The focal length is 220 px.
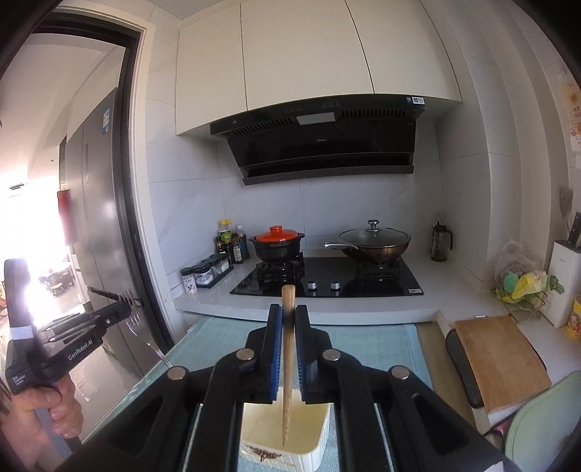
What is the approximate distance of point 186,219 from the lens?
0.970m

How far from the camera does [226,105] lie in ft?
2.468

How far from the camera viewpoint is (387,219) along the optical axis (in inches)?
42.69

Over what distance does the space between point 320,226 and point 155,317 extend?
37.41 inches

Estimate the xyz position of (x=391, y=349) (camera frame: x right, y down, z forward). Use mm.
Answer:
(295, 277, 534)

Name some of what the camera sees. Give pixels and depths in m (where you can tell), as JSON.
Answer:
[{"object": "open cream utensil holder", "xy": [316, 441], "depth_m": 0.235}, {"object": "wooden cutting board", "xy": [501, 359]}, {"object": "fork", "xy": [135, 317]}, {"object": "pale green lid", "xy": [544, 428]}, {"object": "wooden chopstick", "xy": [287, 366]}]

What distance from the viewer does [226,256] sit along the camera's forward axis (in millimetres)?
1132

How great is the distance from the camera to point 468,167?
621 millimetres

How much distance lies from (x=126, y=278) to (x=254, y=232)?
0.760m

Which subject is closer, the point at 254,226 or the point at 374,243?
the point at 374,243

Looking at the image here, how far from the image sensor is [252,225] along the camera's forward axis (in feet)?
4.224

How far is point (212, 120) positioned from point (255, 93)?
0.213 meters

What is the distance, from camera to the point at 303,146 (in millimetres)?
937

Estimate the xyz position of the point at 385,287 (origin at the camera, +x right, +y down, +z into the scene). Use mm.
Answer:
(368, 135, 766)

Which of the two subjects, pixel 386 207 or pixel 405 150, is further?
pixel 386 207

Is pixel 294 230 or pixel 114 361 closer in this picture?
pixel 294 230

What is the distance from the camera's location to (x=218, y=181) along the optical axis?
1227 millimetres

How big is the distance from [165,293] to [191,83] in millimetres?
963
